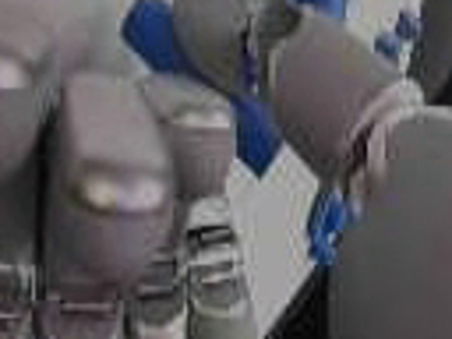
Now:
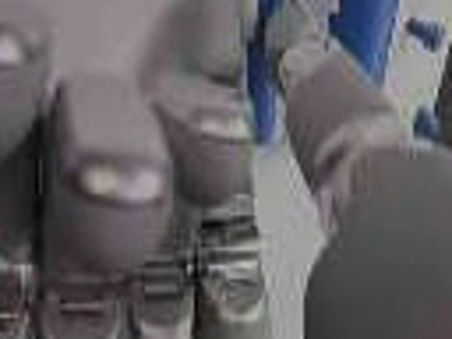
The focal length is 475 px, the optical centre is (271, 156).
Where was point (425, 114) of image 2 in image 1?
[408, 18]
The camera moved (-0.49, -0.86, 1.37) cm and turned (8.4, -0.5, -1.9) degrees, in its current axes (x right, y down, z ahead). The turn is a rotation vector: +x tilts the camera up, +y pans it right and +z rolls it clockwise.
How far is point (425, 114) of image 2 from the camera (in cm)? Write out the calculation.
Match in image 1: (408, 18)
Lens distortion: too large to triangulate
Estimated depth: about 33.3 cm
